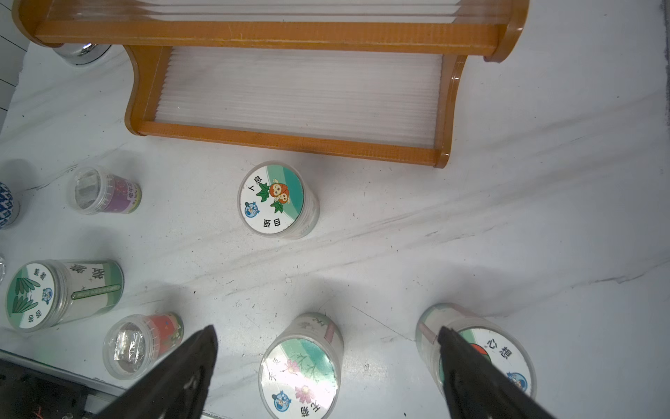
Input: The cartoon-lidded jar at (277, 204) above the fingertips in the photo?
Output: yes
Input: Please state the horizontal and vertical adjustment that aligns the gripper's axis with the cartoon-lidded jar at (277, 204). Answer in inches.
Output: left 2.2 inches; down 1.0 inches
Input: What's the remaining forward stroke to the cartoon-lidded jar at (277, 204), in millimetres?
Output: approximately 178 millimetres
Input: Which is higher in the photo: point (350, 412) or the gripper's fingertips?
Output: the gripper's fingertips
